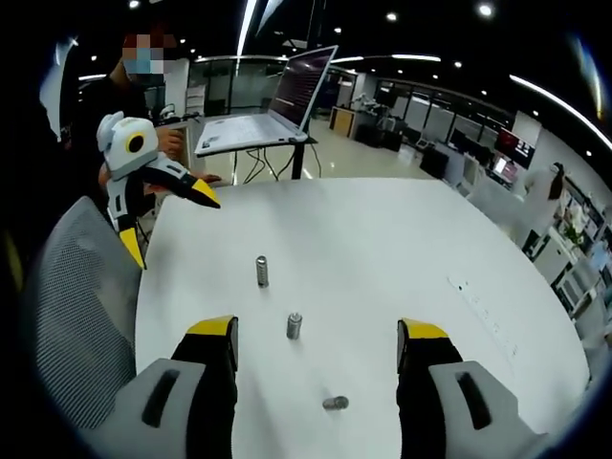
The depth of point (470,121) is 3.56m.
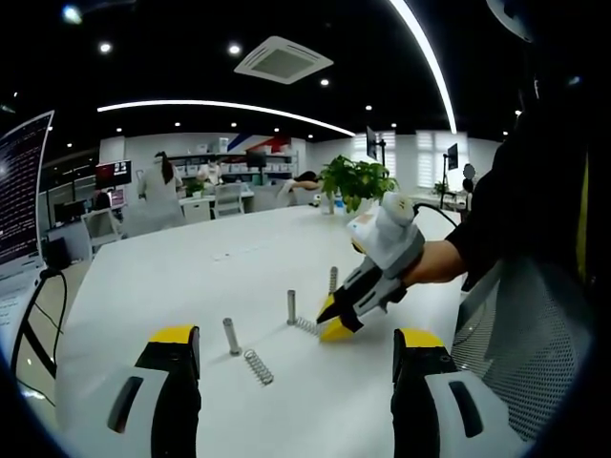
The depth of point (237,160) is 5.18m.
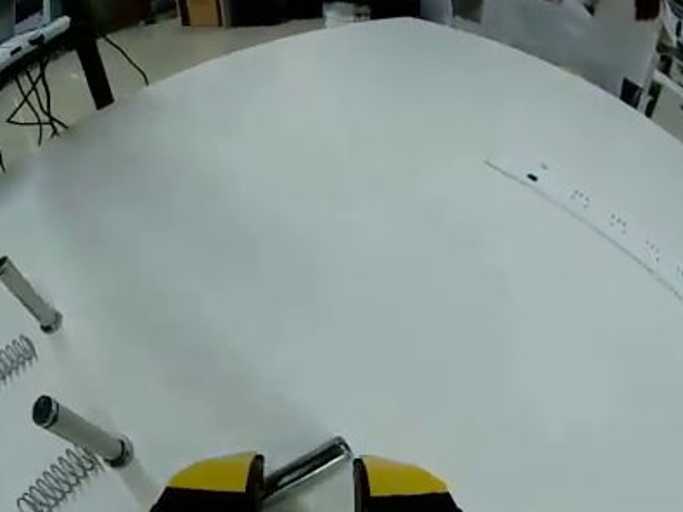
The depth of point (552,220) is 0.25m.
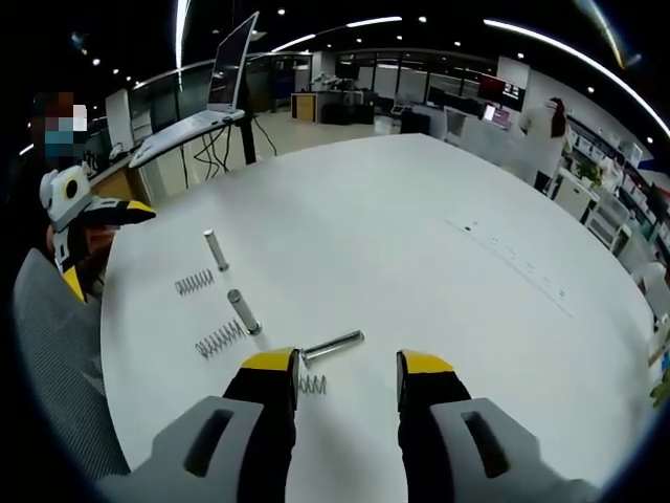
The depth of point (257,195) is 0.39m.
